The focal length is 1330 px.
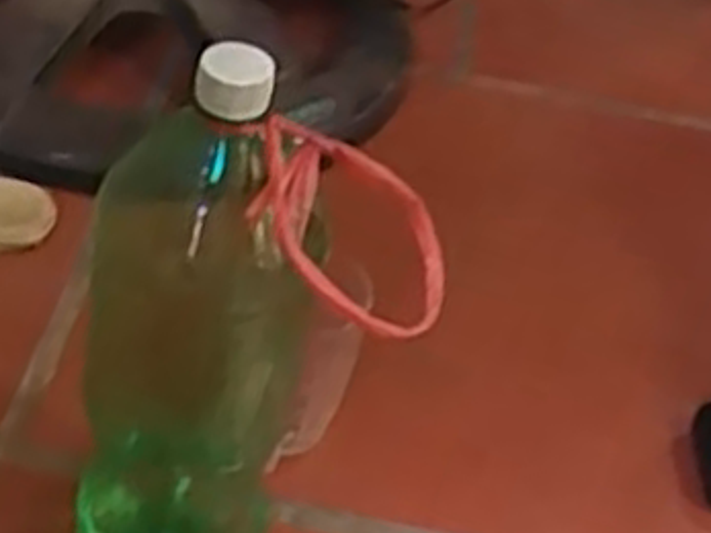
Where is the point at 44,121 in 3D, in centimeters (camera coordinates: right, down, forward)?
(-23.3, -10.7, 97.6)

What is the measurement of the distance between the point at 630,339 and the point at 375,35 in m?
0.379

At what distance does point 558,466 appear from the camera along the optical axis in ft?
2.820

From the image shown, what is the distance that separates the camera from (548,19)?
1.250 meters

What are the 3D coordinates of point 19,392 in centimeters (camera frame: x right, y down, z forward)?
(-20.9, 7.8, 80.5)

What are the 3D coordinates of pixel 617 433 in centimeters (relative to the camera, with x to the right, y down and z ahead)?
(16.5, 10.7, 87.1)

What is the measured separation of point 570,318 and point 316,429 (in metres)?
0.232

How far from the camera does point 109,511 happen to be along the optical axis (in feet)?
2.311

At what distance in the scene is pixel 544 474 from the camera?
2.815 feet

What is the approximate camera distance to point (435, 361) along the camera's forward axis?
91.1 centimetres

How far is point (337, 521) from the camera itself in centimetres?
78.8

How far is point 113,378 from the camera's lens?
66.7cm

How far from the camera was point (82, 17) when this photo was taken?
1029 mm

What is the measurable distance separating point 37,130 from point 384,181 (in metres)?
0.502

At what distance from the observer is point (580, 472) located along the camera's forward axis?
856 mm
